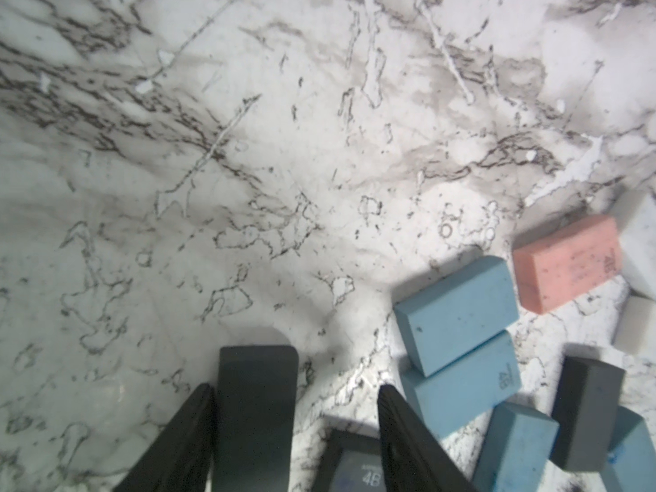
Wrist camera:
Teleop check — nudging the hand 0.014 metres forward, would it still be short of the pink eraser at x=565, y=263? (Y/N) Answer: Y
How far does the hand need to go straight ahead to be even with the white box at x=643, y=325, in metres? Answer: 0.033 metres
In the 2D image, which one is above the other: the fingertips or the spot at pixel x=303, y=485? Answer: the fingertips
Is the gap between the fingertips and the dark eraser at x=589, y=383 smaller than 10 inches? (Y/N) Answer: Y
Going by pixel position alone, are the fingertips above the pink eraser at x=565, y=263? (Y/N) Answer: N
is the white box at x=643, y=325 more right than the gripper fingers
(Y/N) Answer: Y
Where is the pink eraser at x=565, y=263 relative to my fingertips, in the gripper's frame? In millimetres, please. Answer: 103 millimetres to the right, then 26 millimetres up, then 33 millimetres forward
